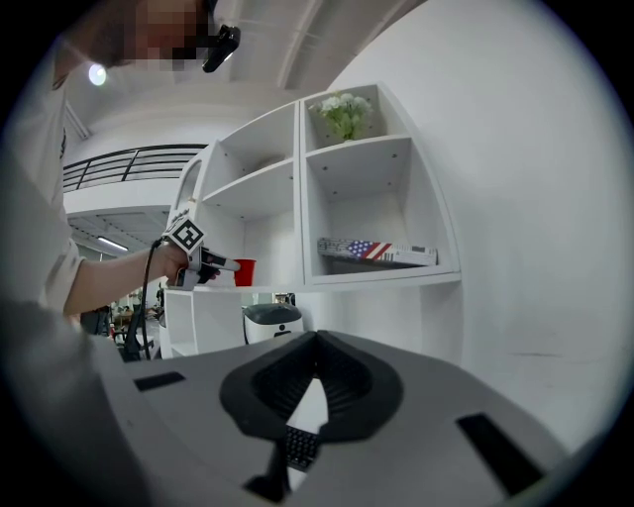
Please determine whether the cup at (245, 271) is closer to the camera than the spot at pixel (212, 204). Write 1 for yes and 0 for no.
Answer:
1
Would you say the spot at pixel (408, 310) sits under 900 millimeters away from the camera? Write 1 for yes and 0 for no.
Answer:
1
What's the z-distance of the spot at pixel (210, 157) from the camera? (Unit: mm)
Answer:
481 millimeters
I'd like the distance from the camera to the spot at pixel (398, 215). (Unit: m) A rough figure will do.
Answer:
0.47 meters
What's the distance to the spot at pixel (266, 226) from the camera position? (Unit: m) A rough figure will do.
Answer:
0.63 meters
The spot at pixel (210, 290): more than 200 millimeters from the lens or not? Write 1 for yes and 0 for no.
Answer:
1
